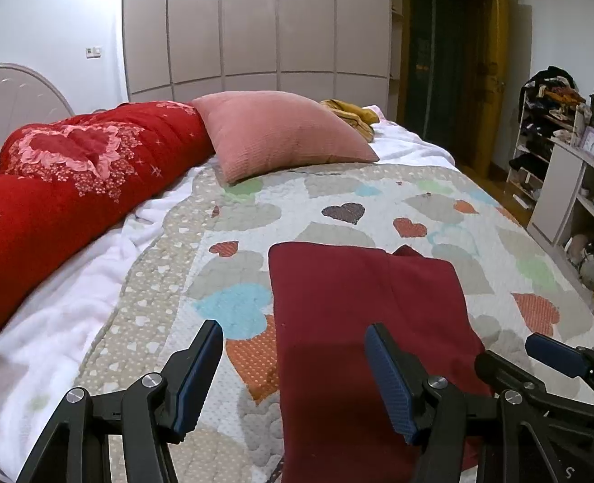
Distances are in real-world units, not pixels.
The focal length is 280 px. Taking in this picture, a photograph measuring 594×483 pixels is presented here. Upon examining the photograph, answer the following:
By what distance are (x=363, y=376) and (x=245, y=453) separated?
4.52 inches

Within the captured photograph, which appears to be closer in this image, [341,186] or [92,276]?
[92,276]

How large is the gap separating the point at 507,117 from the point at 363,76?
139.0 cm

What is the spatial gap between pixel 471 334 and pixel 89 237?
560mm

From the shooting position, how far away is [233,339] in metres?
0.27

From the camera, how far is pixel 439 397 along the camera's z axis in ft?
0.21

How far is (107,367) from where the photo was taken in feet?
0.72

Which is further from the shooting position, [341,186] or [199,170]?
[199,170]

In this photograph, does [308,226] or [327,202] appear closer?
[308,226]

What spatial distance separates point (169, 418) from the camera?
0.196 feet

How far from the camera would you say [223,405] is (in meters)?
0.21

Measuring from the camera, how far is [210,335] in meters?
0.10

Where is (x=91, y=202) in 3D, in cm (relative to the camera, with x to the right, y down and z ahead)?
(-35.1, -7.4, 37.9)

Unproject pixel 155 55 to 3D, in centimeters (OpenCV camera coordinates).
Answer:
(-110.4, -150.2, 163.0)

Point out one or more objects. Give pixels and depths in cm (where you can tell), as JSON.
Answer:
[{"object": "red duvet", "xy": [48, 200]}, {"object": "pink pillow", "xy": [279, 132], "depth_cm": 57.2}, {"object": "dark red garment", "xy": [364, 349]}, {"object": "wardrobe", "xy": [252, 24], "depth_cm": 157.2}]

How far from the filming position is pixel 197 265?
0.37 m

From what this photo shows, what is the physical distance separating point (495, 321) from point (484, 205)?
34.8 centimetres

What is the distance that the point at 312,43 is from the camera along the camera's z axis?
1.68m
